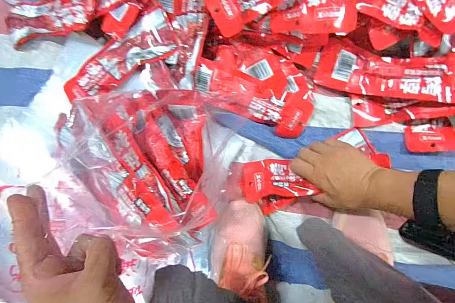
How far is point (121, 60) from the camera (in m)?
0.46
